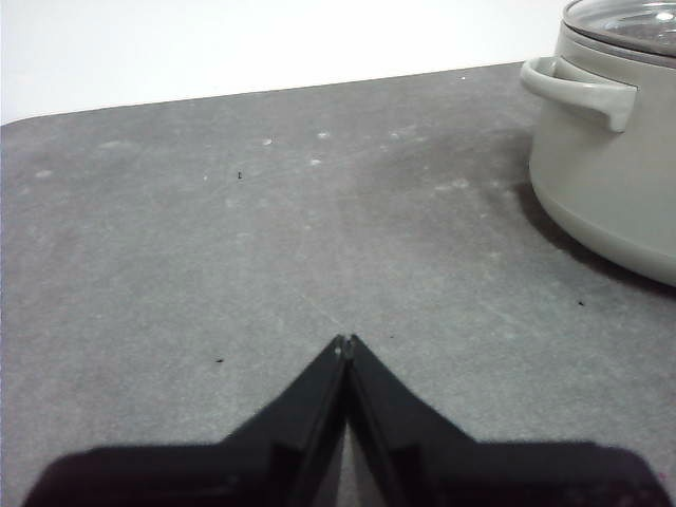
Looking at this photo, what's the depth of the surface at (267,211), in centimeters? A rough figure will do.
41 cm
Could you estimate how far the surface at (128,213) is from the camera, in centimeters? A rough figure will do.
43 cm
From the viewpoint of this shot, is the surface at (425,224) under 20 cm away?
No
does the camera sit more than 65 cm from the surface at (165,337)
No
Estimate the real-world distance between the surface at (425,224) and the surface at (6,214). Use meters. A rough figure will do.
0.38 m
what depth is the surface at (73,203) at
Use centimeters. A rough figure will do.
45 cm
